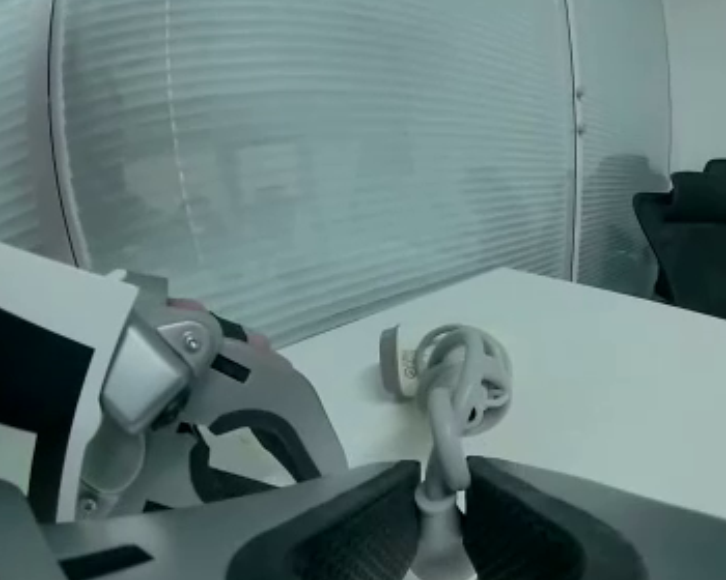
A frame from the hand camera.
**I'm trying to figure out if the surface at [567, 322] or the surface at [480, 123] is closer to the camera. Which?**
The surface at [567, 322].

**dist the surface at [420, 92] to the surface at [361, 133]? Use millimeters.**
144 millimetres.

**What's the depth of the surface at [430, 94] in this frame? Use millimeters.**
517 millimetres.

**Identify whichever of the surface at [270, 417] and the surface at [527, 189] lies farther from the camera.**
The surface at [527, 189].

